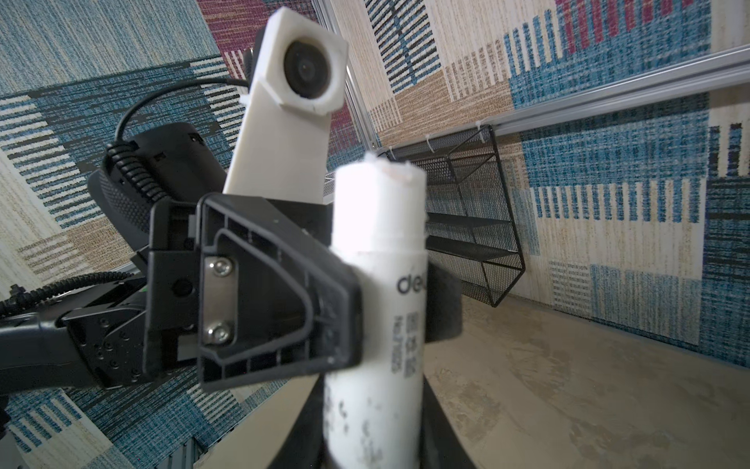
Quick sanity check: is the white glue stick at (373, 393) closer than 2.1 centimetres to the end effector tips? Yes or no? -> No
